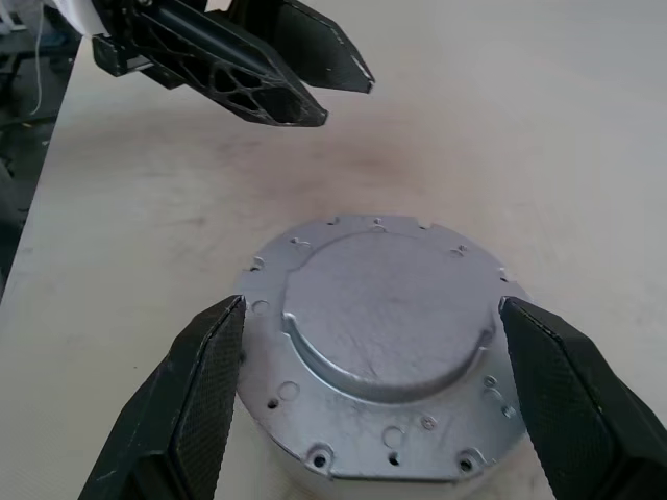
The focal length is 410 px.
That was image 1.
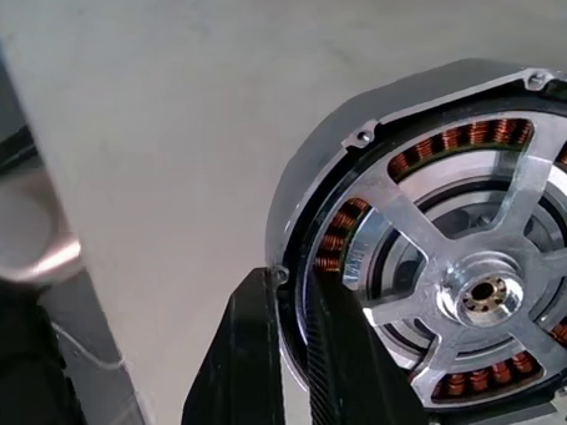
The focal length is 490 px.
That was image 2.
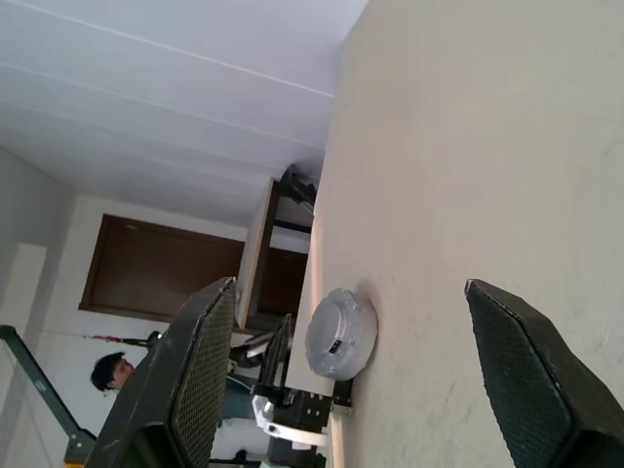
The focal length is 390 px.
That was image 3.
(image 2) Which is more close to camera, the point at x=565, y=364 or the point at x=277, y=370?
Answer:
point at x=277, y=370
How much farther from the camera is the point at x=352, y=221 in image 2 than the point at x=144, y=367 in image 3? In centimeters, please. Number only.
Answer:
2.8
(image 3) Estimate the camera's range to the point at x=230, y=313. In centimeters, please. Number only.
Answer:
10.0
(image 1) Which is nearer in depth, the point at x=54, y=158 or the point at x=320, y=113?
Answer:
point at x=320, y=113
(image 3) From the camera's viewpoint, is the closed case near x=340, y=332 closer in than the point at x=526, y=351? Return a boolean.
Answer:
false
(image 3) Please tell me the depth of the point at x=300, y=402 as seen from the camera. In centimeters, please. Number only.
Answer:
41.0
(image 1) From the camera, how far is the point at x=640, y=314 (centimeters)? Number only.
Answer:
15.1
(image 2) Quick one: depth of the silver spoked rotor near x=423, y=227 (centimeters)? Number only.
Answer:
9.8
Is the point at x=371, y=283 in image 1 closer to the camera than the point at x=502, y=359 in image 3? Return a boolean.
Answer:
false
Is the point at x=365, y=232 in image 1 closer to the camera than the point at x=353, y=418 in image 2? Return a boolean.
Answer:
false
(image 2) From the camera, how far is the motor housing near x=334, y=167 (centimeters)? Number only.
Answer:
9.4
